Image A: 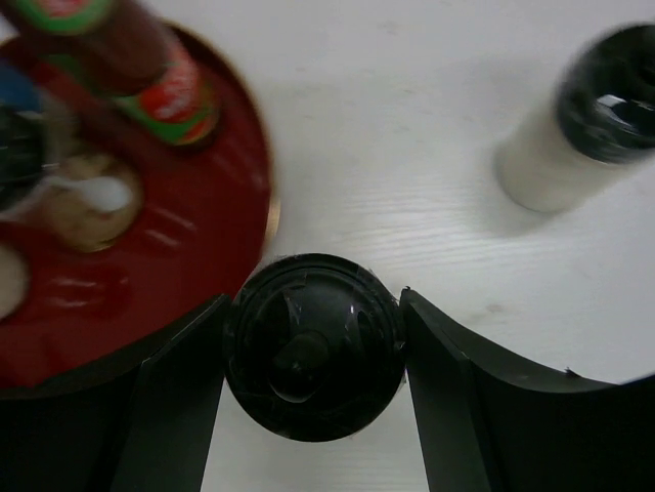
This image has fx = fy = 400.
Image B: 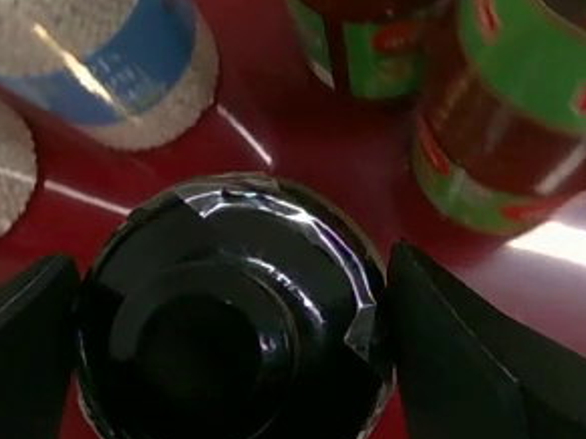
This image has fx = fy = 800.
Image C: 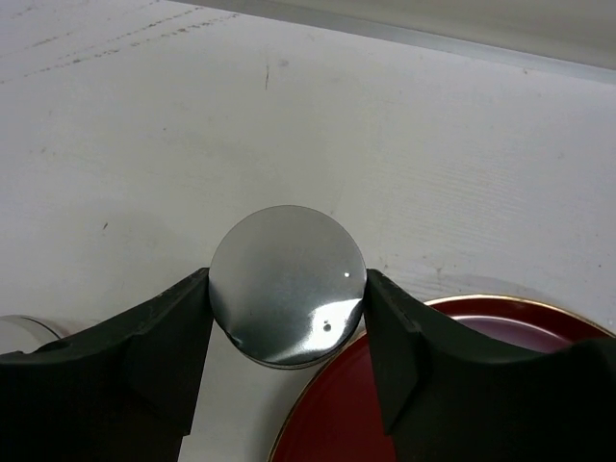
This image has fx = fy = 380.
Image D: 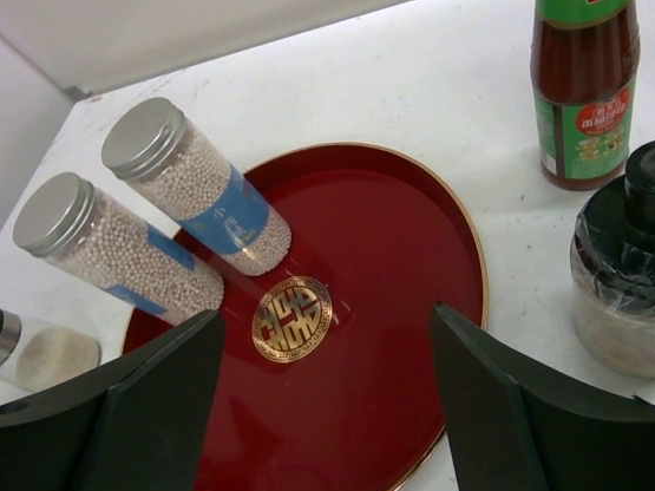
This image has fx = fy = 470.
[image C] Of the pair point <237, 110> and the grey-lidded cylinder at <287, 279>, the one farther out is point <237, 110>.
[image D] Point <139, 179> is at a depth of 290 mm.
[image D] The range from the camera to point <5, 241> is 641 mm.
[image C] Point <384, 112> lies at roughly 319 mm from the camera.
